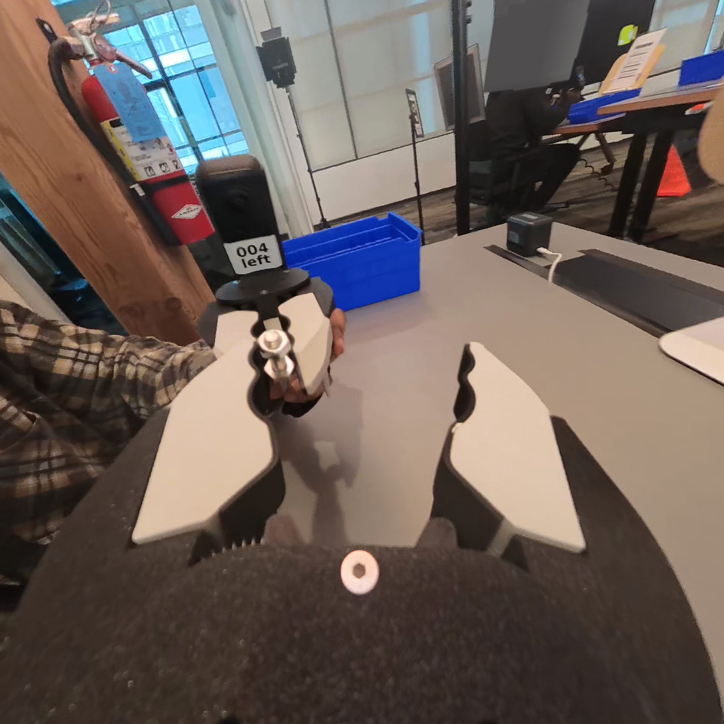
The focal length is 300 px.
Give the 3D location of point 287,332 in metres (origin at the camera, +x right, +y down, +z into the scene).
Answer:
(-0.044, -0.017, 0.178)

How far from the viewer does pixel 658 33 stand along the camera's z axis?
188.5 centimetres

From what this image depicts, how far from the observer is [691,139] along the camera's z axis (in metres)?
1.825

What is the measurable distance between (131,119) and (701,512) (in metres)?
0.918

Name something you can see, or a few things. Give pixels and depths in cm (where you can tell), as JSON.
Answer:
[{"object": "nut", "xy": [273, 344], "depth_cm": 14.8}, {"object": "black strip", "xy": [646, 286], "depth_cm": 40.7}, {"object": "white cable", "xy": [552, 267]}, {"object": "grey table", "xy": [509, 333], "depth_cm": 39.3}, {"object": "blue bin", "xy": [352, 266], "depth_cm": 49.1}]

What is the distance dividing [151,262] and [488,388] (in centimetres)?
80.5

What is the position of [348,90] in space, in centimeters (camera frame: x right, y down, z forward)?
(-18.4, -362.9, 406.3)

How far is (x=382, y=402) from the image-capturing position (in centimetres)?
34.4

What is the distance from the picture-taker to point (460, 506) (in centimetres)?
6.8

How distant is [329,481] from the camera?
277 millimetres

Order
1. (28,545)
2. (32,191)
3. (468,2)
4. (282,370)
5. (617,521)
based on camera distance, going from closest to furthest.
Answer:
1. (617,521)
2. (282,370)
3. (28,545)
4. (32,191)
5. (468,2)

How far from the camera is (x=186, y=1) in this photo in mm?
3274

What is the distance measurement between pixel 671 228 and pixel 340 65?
4.174 metres

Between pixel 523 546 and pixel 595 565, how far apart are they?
12 millimetres

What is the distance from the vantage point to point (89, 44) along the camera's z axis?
530 millimetres

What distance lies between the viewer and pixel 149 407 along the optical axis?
1.193ft

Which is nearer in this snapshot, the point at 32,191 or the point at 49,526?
the point at 49,526

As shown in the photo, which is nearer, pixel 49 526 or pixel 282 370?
pixel 282 370
